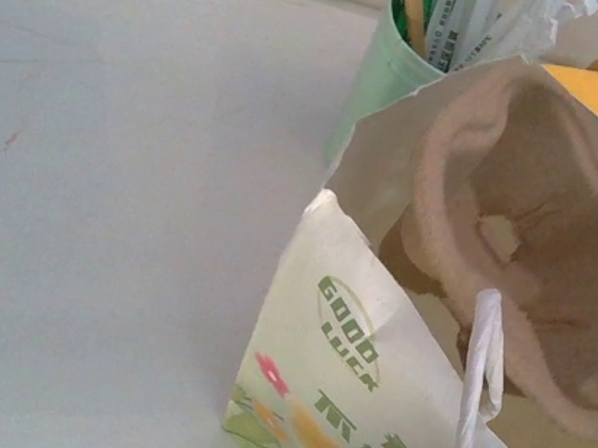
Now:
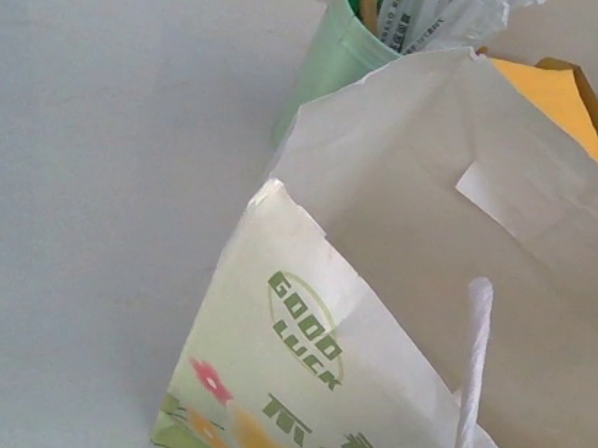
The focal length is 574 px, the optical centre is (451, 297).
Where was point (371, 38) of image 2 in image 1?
[419, 60]
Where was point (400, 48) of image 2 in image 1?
[448, 67]
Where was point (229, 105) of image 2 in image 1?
[283, 127]
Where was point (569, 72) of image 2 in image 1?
out of view
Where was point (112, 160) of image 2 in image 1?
[175, 187]
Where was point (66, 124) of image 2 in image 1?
[133, 154]
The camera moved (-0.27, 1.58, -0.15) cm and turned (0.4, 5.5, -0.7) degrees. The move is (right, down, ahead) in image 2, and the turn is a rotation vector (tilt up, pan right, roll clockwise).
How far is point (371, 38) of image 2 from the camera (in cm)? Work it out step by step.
Match in image 1: (419, 60)
Lens distortion: small
With the camera's turn undone = (419, 60) rotated by (-0.4, -5.5, 0.7) degrees = (366, 62)
Shift in y = 62 − 38 = 24 px
Pixels from centre = 62 − 297 = -235 px
Depth = (focal length × move down − pixels from centre × move ahead) ÷ shift = (574 × 1.58 − (-235) × (-0.15)) ÷ 24 = (906.92 − 35.25) ÷ 24 = 871.67 ÷ 24 = 36.3 cm
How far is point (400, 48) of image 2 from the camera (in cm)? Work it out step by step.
Match in image 1: (448, 67)
Lens distortion: small
With the camera's turn undone = (448, 67) rotated by (-0.4, -5.5, 0.7) degrees = (396, 70)
Shift in y = 70 − 48 = 22 px
Pixels from centre = 70 − 297 = -227 px
Depth = (focal length × move down − pixels from centre × move ahead) ÷ shift = (574 × 1.58 − (-227) × (-0.15)) ÷ 22 = (906.92 − 34.05) ÷ 22 = 872.87 ÷ 22 = 39.7 cm
